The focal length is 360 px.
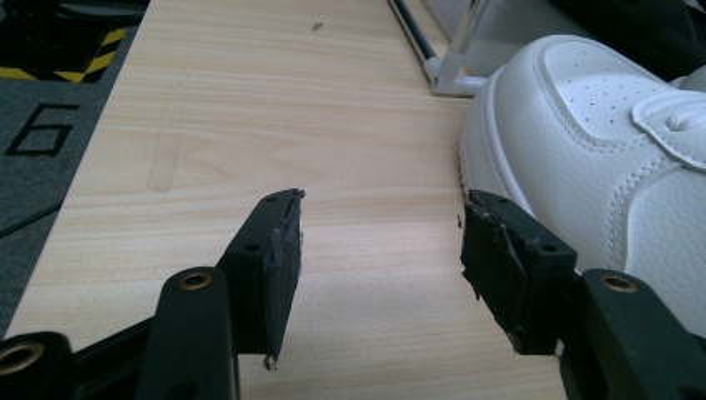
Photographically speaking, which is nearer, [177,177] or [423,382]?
[423,382]

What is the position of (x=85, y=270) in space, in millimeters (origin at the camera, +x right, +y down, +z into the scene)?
(-90, 24, 121)

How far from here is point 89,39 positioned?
114.6 centimetres

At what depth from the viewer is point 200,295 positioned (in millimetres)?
63

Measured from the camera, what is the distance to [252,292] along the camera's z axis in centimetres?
7.1

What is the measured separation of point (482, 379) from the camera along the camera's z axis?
0.120 meters

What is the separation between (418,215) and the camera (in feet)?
0.529

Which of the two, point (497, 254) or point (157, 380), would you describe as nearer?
point (157, 380)

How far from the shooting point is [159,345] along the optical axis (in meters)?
0.053

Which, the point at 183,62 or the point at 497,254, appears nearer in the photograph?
the point at 497,254

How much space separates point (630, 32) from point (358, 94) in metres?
0.255

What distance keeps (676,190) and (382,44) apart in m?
0.202

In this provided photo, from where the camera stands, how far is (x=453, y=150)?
0.640ft

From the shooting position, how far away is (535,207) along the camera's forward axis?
0.132 meters

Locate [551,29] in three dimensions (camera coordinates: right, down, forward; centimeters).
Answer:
(17.9, -15.4, 32.3)

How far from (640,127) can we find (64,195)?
3.268ft

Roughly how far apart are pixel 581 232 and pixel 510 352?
0.049 meters
